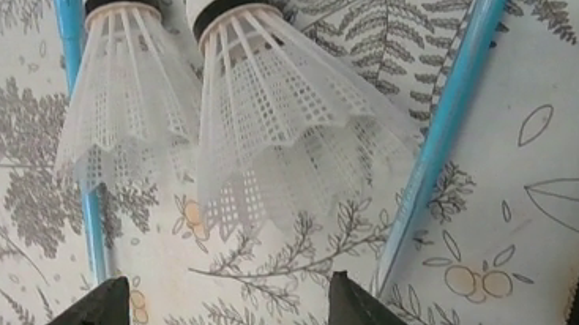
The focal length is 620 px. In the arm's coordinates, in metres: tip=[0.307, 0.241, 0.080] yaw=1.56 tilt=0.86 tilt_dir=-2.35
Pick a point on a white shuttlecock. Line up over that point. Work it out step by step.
White shuttlecock: pixel (273, 93)
Going straight down, the gripper lands at: (362, 225)
Gap right in the image ≈ -0.006 m
Gap up in the image ≈ 0.044 m
Image right, in the arm's axes = (cos(yaw), sin(yaw)) = (cos(1.56), sin(1.56)) = (0.011, 1.000)
Image up, in the arm's axes = (-sin(yaw), cos(yaw)) = (-1.000, 0.011)
Move = gap right × image right + gap up × image up = -0.006 × (0.011, 1.000) + 0.044 × (-1.000, 0.011) = (-0.044, -0.006) m
Goal = tip + move = (0.307, 0.241) + (-0.044, -0.006) = (0.263, 0.235) m
Distance to move = √((-0.044)² + (-0.006)²) = 0.044 m
Already lined up (within 0.02 m)? 0.044 ≥ 0.02, so no
